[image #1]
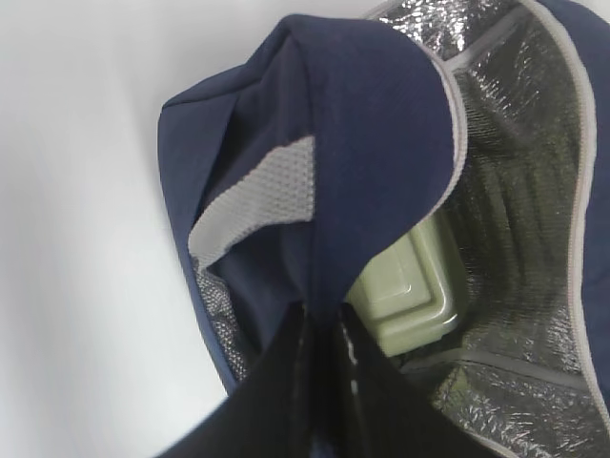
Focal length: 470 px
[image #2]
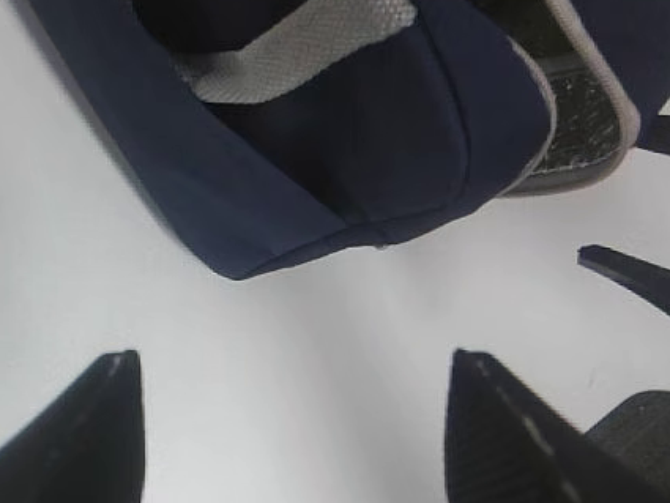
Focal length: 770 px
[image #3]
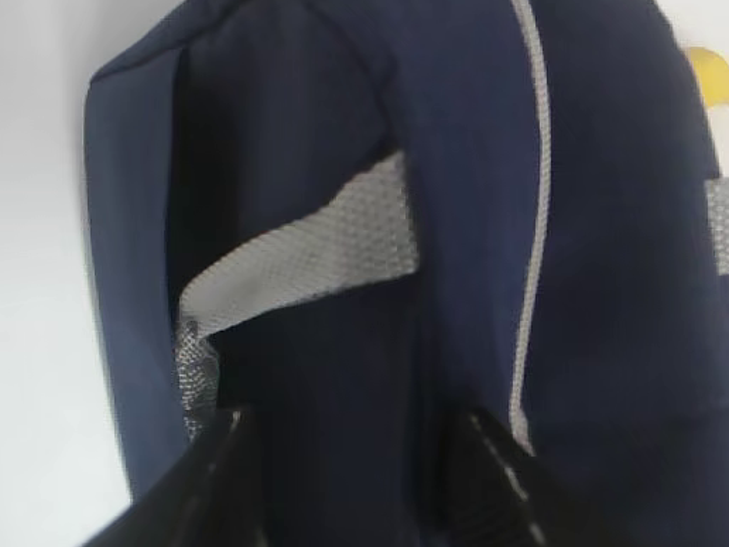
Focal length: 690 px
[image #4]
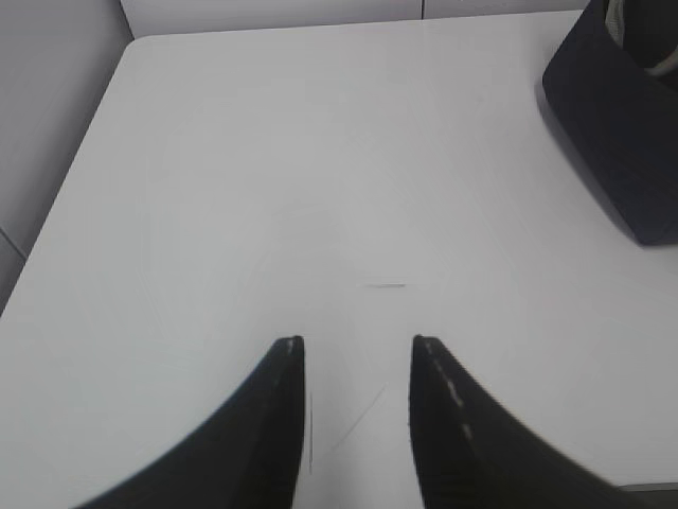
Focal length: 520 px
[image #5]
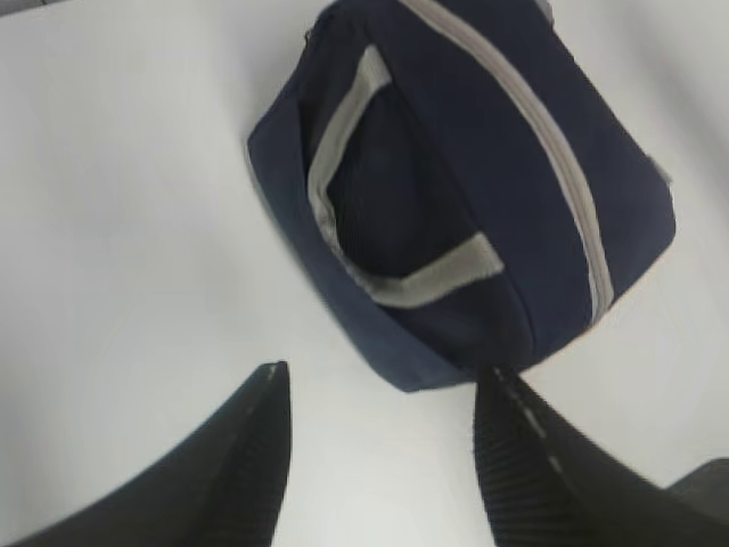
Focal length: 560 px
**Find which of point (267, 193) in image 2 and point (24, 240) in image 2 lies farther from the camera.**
Point (24, 240) in image 2

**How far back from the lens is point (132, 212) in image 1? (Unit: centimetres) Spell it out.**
Thirty-five centimetres

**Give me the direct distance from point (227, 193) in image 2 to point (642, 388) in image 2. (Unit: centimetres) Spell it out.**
Thirty-four centimetres

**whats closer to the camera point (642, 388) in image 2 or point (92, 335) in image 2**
Point (92, 335) in image 2

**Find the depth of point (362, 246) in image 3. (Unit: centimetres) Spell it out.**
Eleven centimetres

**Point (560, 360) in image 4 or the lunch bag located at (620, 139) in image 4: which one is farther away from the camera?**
The lunch bag located at (620, 139) in image 4

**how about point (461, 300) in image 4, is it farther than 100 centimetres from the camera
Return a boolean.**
False

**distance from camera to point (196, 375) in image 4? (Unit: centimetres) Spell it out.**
Forty centimetres

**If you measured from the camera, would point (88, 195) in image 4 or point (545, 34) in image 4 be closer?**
Point (88, 195) in image 4

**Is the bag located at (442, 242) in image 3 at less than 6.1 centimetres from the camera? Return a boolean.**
False

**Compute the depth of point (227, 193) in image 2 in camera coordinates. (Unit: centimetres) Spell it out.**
Twenty-eight centimetres

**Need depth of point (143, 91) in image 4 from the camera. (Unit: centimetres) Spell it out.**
Sixty-six centimetres

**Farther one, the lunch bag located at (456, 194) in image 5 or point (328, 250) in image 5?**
Point (328, 250) in image 5

